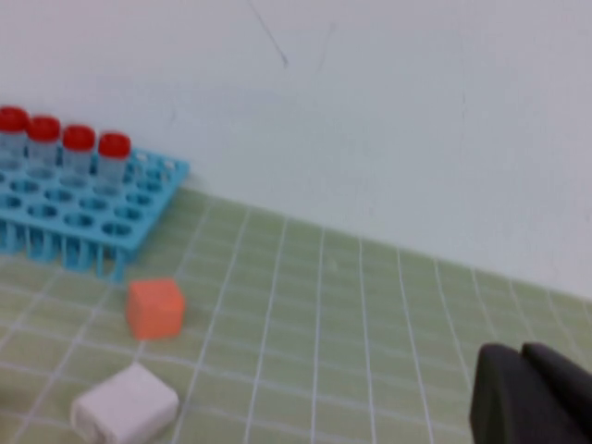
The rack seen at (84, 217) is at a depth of 520 mm.
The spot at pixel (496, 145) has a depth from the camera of 636 mm.
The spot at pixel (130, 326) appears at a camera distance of 471 mm.
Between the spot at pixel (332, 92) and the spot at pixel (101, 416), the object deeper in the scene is the spot at pixel (332, 92).
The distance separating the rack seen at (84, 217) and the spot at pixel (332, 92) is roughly 296 mm.
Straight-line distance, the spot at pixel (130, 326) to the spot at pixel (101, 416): 121 mm.
